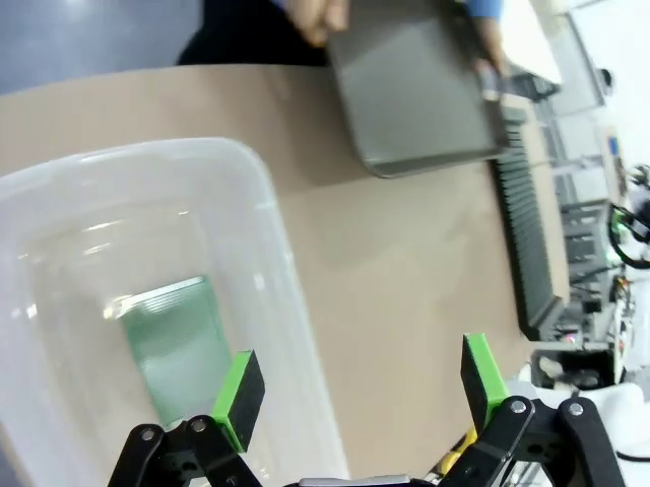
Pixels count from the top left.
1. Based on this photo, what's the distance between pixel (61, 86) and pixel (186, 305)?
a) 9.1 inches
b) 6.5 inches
a
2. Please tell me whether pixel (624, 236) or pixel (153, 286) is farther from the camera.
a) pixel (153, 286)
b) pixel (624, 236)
b
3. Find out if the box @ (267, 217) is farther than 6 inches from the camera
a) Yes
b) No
a
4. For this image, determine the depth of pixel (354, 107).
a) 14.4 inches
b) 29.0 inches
a
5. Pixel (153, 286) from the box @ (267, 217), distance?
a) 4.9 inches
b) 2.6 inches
a
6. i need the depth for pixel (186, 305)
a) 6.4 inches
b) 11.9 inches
b
